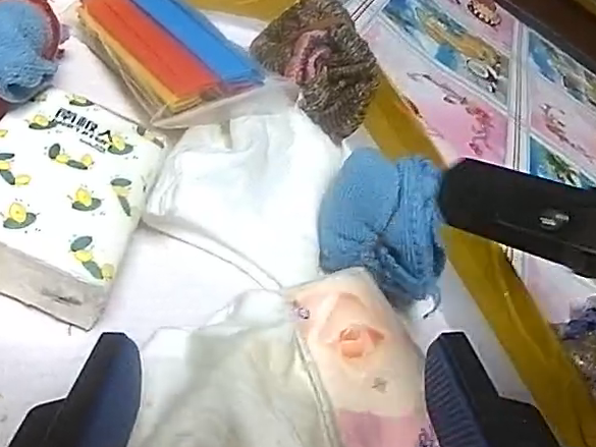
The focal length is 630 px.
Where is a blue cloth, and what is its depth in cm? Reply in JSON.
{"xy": [379, 209], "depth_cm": 22.3}
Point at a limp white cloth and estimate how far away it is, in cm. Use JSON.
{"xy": [237, 190], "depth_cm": 22.6}
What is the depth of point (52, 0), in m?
0.28
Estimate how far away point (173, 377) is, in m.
0.15
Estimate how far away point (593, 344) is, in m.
0.27
